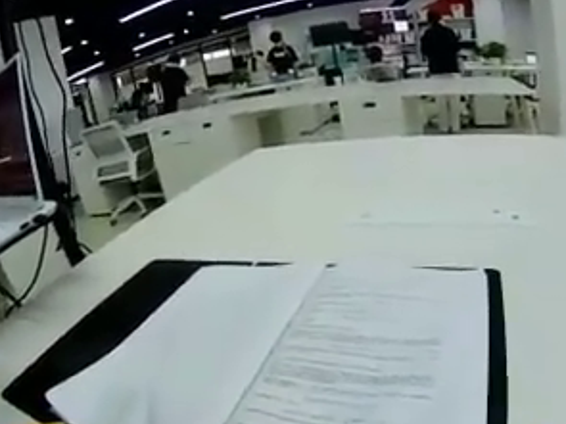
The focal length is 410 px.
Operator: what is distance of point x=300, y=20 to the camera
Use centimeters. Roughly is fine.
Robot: 600 centimeters
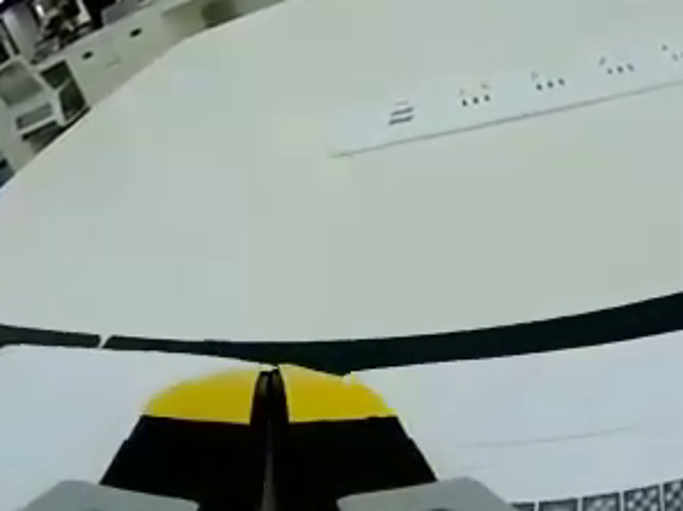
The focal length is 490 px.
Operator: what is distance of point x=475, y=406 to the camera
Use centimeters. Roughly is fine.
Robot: 10 centimeters
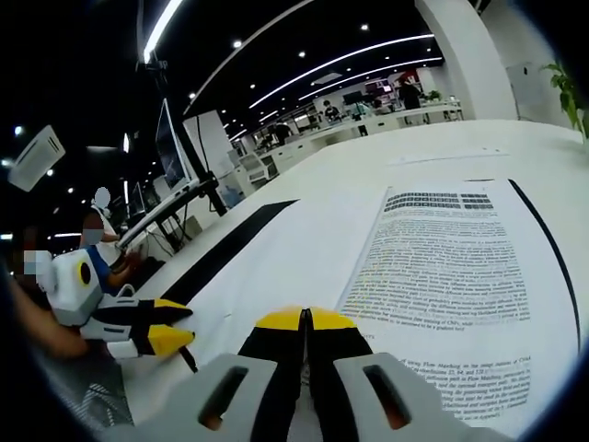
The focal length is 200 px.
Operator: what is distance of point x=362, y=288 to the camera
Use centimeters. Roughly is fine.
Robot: 13 centimeters
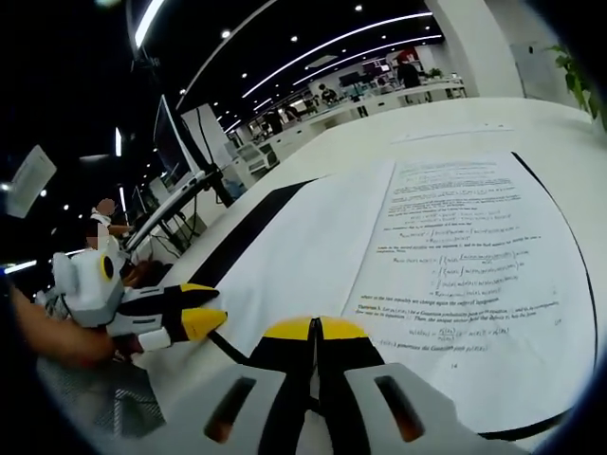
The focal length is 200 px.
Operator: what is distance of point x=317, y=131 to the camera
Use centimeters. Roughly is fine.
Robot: 242 centimeters
